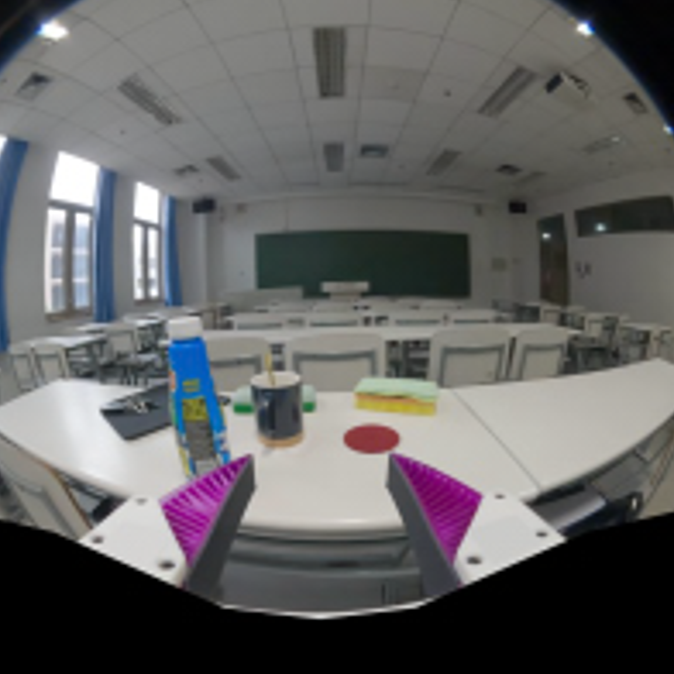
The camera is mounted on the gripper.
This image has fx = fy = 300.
[request] Estimate depth: the surface at (517, 438). [metres]
[reply] 0.40
[request] Please identify which of the surface at (135, 142) and the surface at (94, 490) is nearest the camera.
[reply] surface at (94, 490)
[request] So how far away from us is the surface at (221, 283) in this picture in metres?
[reply] 5.88
[request] How far is the surface at (383, 287) from me, looking through this camera in metres?
[reply] 5.97
[request] Looking at this photo, is the surface at (166, 410) or the surface at (496, 125) farther from where the picture was taken?
[reply] surface at (496, 125)
[request] What distance is there between the surface at (221, 283) and the surface at (383, 287) in metres?
[reply] 3.32
